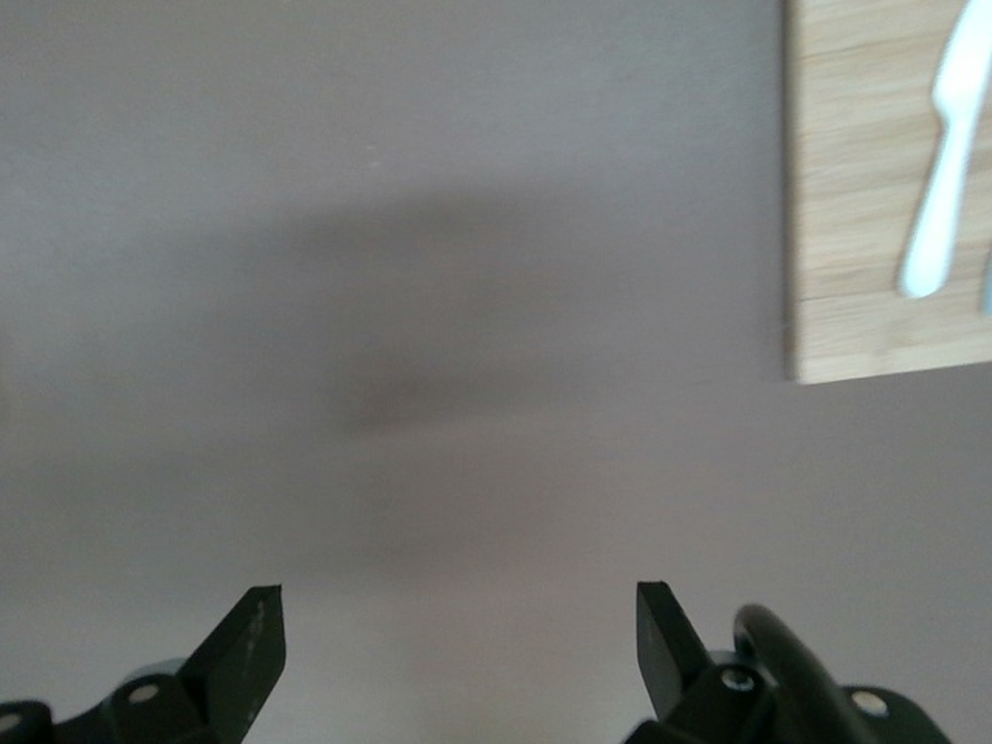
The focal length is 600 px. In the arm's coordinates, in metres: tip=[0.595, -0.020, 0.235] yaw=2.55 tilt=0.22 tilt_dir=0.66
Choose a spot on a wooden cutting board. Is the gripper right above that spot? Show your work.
Wooden cutting board: pixel (862, 55)
Spot straight below the gripper: (504, 349)
Error right in the image ≈ 0.191 m
Error up in the image ≈ 0.166 m
Image right, in the arm's axes = (cos(yaw), sin(yaw)) = (cos(2.55), sin(2.55)) = (-0.830, 0.558)
Image up, in the arm's axes = (-sin(yaw), cos(yaw)) = (-0.558, -0.830)
Move = error right * image right + error up * image up = 0.191 * (-0.830, 0.558) + 0.166 * (-0.558, -0.830) = (-0.251, -0.031) m
Target = tip + move = (0.595, -0.020) + (-0.251, -0.031) = (0.344, -0.051) m
Length of the move = sqrt((-0.251)^2 + (-0.031)^2) = 0.253 m
Lined up (within 0.02 m)? 0.253 >= 0.02, so no
